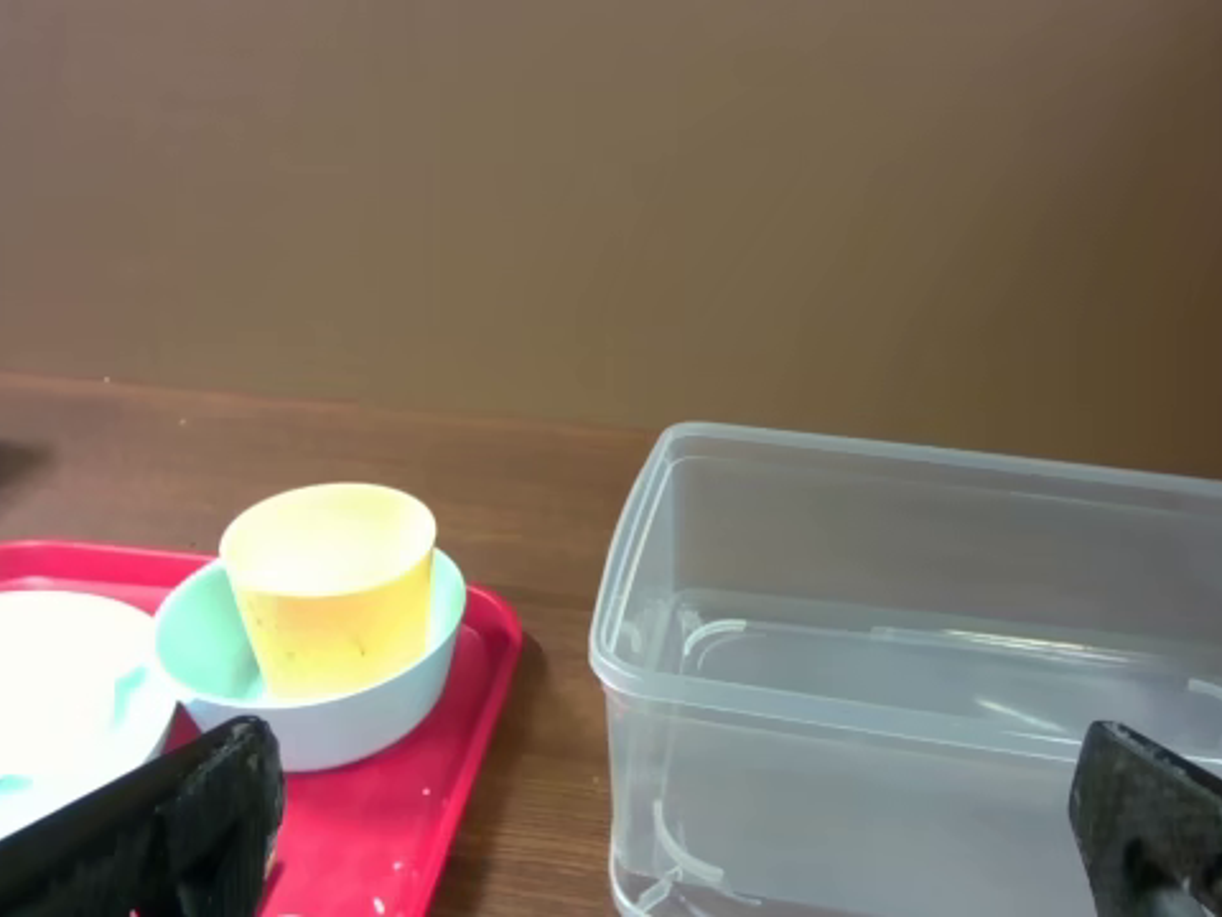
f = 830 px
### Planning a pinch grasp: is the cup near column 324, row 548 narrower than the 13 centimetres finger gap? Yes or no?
yes

